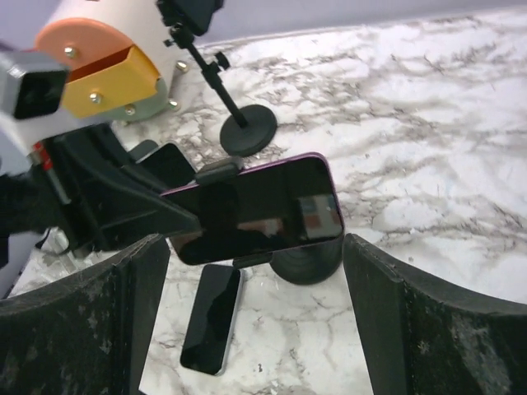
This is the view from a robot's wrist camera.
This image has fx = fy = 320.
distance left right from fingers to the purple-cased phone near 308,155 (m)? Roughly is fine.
right by 0.04
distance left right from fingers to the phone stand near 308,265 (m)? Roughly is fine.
right by 0.06
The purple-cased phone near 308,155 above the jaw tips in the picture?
yes
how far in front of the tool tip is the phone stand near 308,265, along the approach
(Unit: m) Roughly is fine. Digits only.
0.13
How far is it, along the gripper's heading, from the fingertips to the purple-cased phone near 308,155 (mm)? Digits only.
86
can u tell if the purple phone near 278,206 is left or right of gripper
right
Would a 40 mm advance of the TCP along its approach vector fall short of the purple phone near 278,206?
yes
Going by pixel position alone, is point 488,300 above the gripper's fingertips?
no
